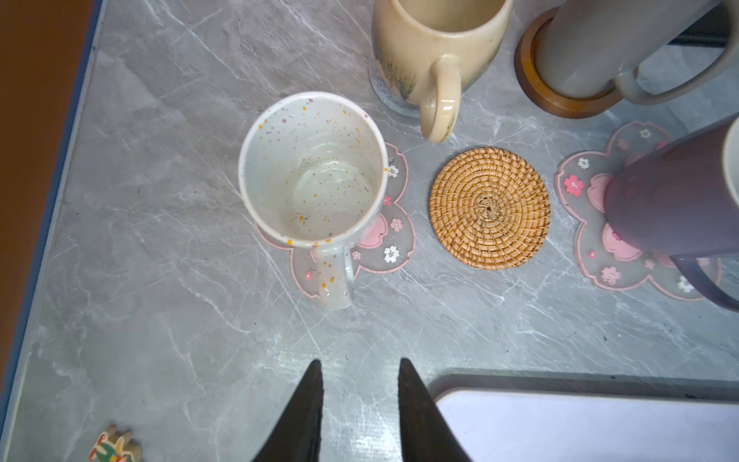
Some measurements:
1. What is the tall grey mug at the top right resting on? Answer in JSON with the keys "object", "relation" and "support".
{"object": "grey mug", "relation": "on", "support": "round brown wooden coaster"}
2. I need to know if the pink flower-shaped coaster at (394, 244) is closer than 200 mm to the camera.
no
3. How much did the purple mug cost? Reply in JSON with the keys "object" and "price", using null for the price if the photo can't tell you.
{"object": "purple mug", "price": null}
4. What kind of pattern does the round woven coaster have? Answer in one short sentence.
It has a coiled pattern of concentric rings.
